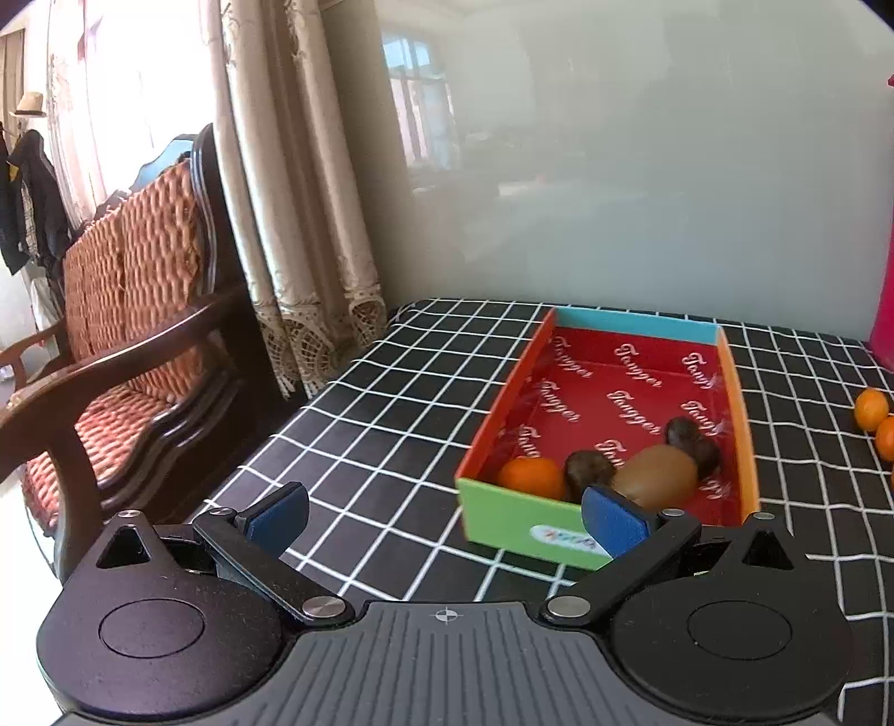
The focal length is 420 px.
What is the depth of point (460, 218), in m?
0.569
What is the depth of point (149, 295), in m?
0.755
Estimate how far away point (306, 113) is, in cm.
49.0
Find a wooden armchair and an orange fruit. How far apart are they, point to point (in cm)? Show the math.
Wooden armchair: pixel (160, 391), depth ≈ 85.8 cm
Orange fruit: pixel (538, 474), depth ≈ 23.8 cm
Gap in the image plane ≈ 76.2 cm
Depth gap = 85.8 - 23.8 = 62.0 cm
Distance = √(gap in the image plane² + depth gap²) = √(76.2² + 62.0²) = 98.2 cm
